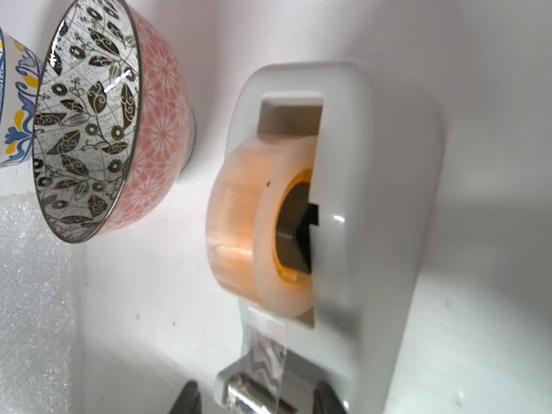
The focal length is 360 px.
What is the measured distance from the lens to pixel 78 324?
11.06 inches

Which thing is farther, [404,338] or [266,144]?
[404,338]

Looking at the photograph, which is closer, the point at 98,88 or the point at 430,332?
the point at 430,332

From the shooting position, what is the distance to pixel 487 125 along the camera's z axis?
4.59 inches

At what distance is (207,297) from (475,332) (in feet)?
0.411

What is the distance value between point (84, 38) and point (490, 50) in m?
0.196

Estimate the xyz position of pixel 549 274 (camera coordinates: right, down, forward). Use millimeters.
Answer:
(78, 18, 108)

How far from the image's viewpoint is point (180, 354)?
0.665 feet

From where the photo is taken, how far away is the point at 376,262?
0.104 m

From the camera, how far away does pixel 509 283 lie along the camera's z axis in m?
0.113

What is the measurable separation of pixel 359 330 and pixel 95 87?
20.2cm

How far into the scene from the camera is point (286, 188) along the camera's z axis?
0.098m

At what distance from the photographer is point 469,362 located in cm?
11.9

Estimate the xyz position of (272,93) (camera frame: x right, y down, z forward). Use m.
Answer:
(-0.001, -0.032, 0.108)

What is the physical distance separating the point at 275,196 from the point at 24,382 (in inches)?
14.79

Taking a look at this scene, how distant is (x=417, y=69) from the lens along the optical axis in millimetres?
129

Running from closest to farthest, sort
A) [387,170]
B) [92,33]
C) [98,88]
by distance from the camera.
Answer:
[387,170] → [92,33] → [98,88]
